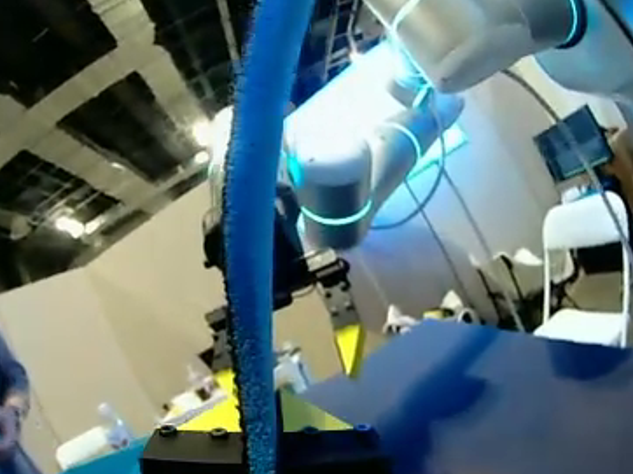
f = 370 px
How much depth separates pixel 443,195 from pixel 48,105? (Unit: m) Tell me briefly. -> 1.26 meters more distance.
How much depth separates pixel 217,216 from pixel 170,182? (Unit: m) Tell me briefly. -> 5.43 meters more distance.
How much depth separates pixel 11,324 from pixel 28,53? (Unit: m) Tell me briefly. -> 0.90 meters more distance.
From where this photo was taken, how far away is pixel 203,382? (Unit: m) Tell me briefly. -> About 1.76 meters.
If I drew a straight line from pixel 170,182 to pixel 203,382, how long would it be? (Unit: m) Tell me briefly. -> Close to 4.65 meters.
